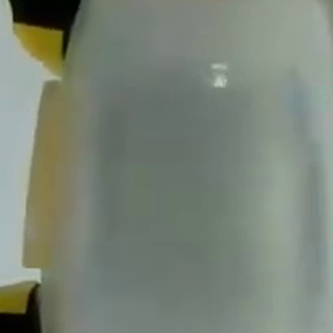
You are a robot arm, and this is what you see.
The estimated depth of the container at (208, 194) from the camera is 11 cm.
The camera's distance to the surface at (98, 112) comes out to 12 cm.
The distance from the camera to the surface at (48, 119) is 11 cm.
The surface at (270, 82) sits 12 cm from the camera.
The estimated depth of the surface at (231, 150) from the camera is 12 cm.
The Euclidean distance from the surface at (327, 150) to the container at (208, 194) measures 4 cm.
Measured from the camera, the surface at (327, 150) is 11 cm away.
